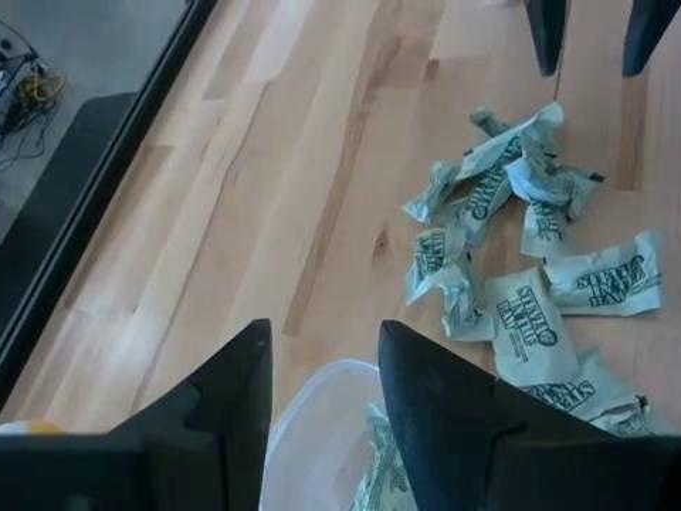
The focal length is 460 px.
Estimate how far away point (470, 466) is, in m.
0.06
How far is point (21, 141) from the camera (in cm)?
261.1
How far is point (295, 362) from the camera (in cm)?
27.3
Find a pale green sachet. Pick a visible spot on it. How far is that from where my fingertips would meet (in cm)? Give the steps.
Where the fingertips would meet: pixel (327, 339), depth ≈ 11.0 cm
Pale green sachet: pixel (607, 283), depth ≈ 20.6 cm
Ahead = object depth - fingertip depth = 20.6 - 11.0 = 9.6 cm
Right of the fingertips ≈ 13.6 cm
Down from the fingertips ≈ -0.8 cm
Distance = sqrt(ahead^2 + right^2 + down^2) = sqrt(9.6^2 + 13.6^2 + (-0.8)^2) = 16.7 cm
